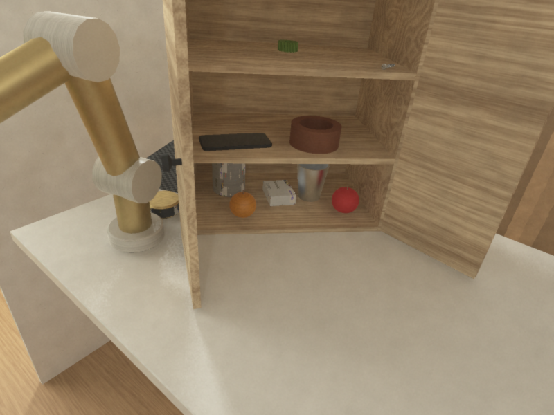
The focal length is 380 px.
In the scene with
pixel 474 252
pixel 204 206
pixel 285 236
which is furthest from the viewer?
pixel 204 206

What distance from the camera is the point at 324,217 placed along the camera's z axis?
0.944 meters

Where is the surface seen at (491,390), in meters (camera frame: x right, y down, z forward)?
(0.329, 0.281, 0.581)

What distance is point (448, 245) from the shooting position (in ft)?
2.668

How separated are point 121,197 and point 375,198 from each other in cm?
58.2

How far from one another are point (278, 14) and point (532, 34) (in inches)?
21.47

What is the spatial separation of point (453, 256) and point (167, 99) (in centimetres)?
108.5

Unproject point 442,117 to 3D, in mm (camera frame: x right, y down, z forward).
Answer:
(319, -175, 732)

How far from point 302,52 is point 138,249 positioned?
0.564 metres

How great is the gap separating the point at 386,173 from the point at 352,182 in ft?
0.754

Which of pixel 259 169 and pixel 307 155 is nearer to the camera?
pixel 307 155

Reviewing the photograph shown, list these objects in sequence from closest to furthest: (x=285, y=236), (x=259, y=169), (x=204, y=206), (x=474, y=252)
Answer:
(x=474, y=252) < (x=285, y=236) < (x=204, y=206) < (x=259, y=169)

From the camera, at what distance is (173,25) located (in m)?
0.439

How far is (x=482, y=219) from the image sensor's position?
2.438 ft

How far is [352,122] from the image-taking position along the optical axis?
102.6 cm

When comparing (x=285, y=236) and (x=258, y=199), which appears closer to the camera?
(x=285, y=236)

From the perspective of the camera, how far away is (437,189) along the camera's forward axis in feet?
2.587

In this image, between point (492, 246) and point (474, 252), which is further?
point (492, 246)

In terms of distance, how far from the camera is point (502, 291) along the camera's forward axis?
77.5 cm

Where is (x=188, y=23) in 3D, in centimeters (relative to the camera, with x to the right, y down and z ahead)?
(-20.5, -42.9, 88.1)

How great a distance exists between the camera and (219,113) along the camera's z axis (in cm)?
101.5

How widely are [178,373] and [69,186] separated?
88.7cm

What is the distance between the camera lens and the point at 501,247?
0.906m
